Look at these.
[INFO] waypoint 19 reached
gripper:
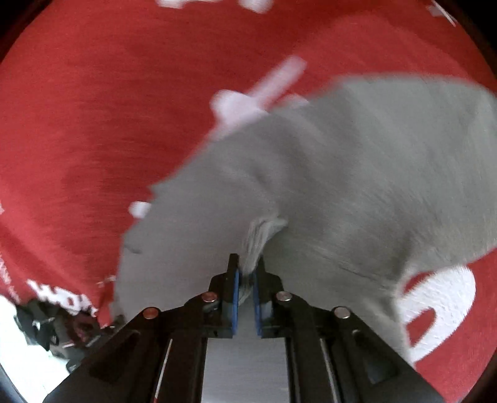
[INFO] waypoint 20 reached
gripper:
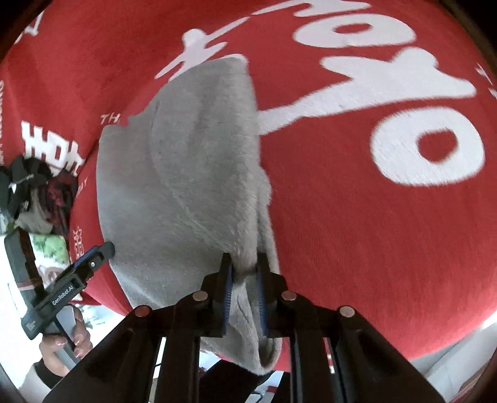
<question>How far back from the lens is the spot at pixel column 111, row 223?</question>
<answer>The spot at pixel column 111, row 223 sits about 0.195 m away.</answer>
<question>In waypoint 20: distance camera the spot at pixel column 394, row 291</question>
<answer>It's roughly 0.110 m from the lens.</answer>
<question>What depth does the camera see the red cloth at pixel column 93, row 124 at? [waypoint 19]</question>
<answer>0.146 m.</answer>
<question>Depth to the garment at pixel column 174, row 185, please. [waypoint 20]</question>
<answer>Its depth is about 0.165 m.</answer>
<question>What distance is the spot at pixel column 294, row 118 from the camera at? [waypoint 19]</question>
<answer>It's roughly 0.170 m from the lens.</answer>
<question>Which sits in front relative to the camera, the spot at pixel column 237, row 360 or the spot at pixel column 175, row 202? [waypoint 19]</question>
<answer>That's the spot at pixel column 237, row 360.</answer>
